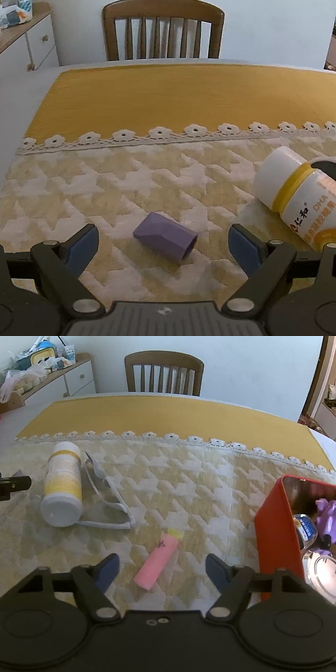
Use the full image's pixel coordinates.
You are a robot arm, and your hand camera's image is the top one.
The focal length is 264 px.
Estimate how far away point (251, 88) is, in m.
0.323
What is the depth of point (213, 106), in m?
0.288
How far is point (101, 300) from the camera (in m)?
0.137
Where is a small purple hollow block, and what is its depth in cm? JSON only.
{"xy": [166, 241], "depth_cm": 15.4}
